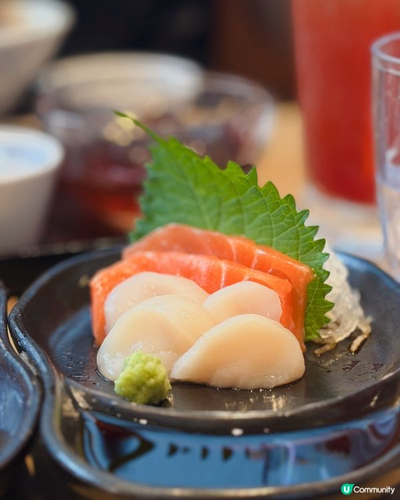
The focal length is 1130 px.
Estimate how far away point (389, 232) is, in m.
0.427
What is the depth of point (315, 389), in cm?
34.2
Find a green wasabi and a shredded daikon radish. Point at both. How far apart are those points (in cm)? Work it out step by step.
Green wasabi: at (143, 379), depth ≈ 32.7 cm
Shredded daikon radish: at (343, 305), depth ≈ 37.7 cm
Gap in the image plane ≈ 6.7 cm
Depth gap = 37.7 − 32.7 = 5.0 cm
Distance = √(gap in the image plane² + depth gap²) = √(6.7² + 5.0²) = 8.4 cm
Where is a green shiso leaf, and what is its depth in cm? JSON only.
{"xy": [231, 213], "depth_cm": 39.2}
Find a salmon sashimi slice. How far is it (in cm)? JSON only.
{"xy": [190, 269], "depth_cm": 37.6}
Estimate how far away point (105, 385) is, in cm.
34.5
